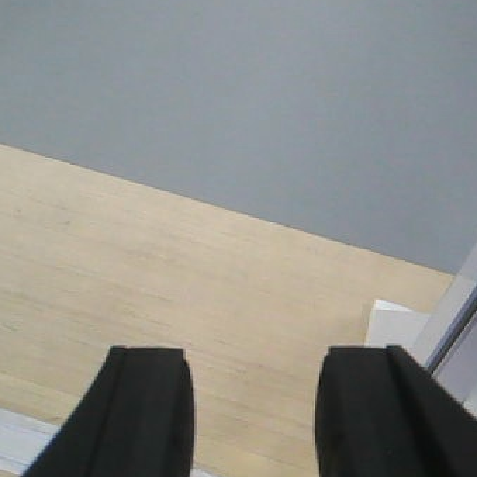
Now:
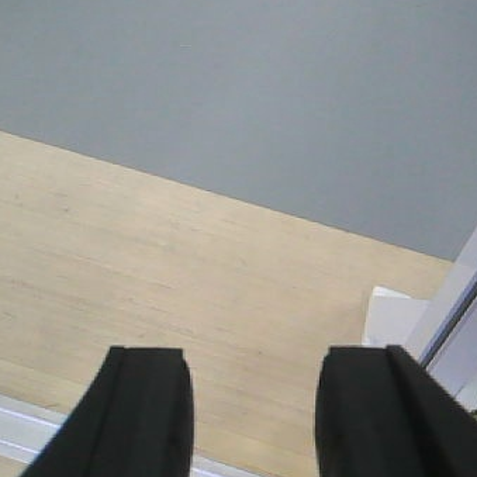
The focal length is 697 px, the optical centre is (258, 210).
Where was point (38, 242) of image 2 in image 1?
[39, 255]
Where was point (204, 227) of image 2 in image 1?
[205, 239]
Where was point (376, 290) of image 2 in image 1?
[377, 303]
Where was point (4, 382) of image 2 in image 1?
[4, 395]
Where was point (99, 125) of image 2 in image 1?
[100, 138]
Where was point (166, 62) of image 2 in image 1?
[168, 75]
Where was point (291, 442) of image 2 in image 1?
[292, 456]
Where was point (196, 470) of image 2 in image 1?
out of view
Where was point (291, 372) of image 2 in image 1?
[292, 385]
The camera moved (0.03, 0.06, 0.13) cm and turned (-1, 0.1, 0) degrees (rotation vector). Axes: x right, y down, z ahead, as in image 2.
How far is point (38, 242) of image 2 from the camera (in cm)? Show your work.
In image 1: (39, 255)
Lens distortion: small
Without the rotation = (39, 255) rotated by (1, -0.1, 0) degrees = (38, 243)
Parallax in y = 243 − 242 = 1 px, too small to triangulate
Estimated depth ≈ 124.4 cm
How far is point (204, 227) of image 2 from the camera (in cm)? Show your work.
In image 1: (205, 239)
Lens distortion: small
Without the rotation = (205, 239) rotated by (1, -0.1, 0) degrees = (204, 227)
Parallax in x = 204 − 204 = 0 px, too small to triangulate
Estimated depth ≈ 132.6 cm
